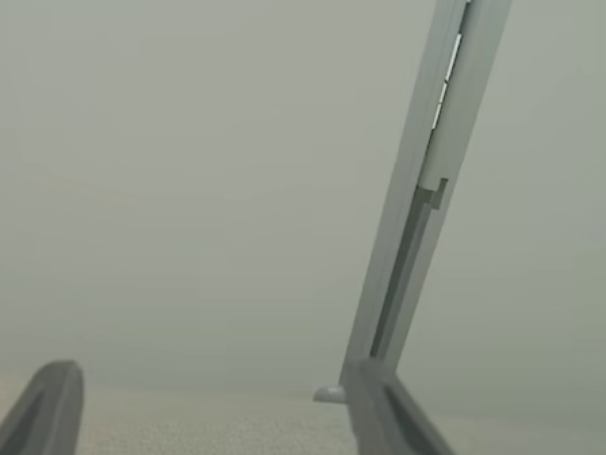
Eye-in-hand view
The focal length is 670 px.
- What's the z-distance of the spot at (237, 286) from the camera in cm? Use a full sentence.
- Judging by eye, the spot at (237, 286) is 69.8 cm from the camera.
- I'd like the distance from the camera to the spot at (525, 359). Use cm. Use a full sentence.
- From the lens, the spot at (525, 359) is about 77.0 cm away.
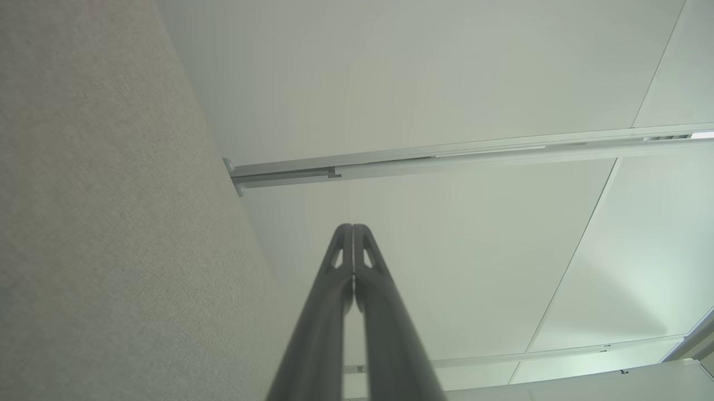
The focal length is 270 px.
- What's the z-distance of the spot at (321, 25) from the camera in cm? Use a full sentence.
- Judging by eye, the spot at (321, 25) is 48.5 cm from the camera.
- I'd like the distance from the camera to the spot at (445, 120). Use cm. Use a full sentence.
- From the lens, the spot at (445, 120) is about 55.5 cm away.
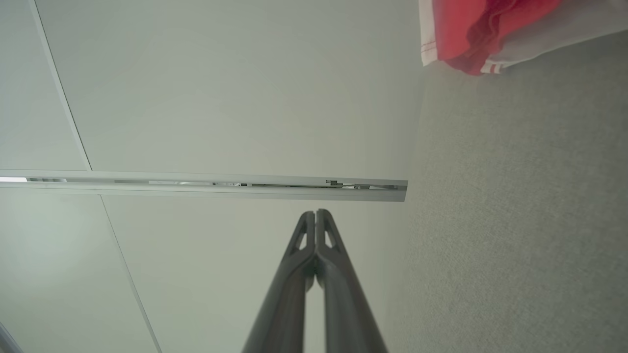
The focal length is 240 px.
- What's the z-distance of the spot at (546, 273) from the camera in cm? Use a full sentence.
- Judging by eye, the spot at (546, 273) is 15.1 cm from the camera.
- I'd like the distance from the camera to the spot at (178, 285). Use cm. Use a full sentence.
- From the lens, the spot at (178, 285) is about 81.4 cm away.
